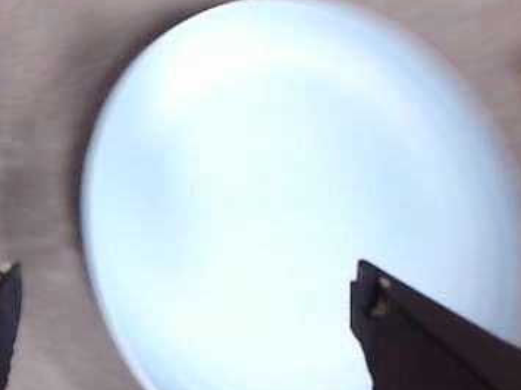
After going 0.12 m forward, am I still short of the bright plate near x=285, y=141?
Yep.
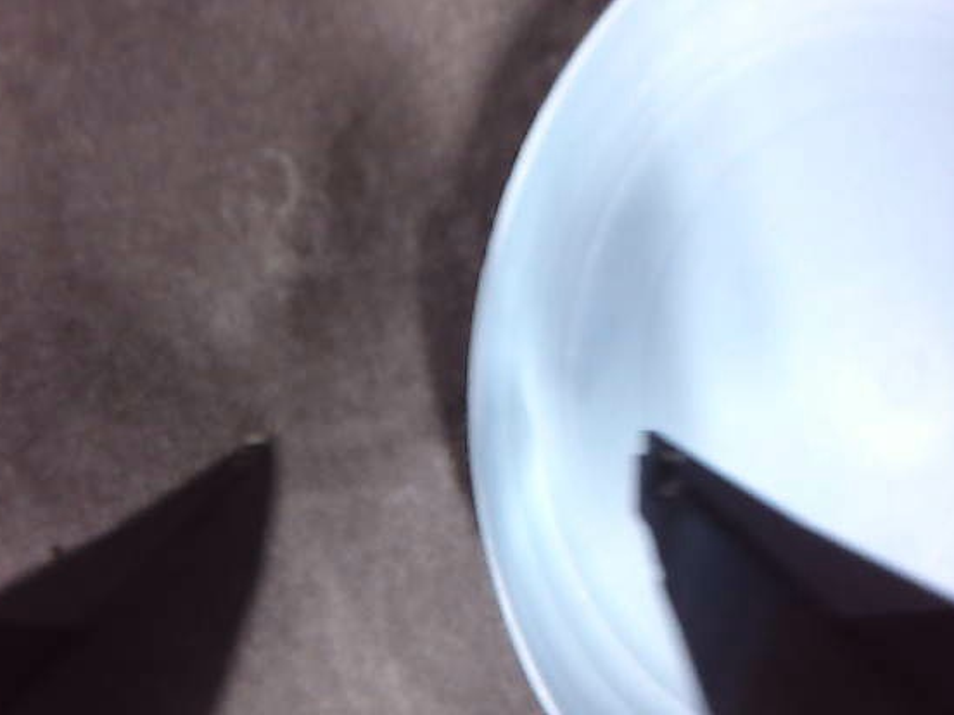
After going 0.03 m forward, am I still short of the plate near x=742, y=256?
Yep.
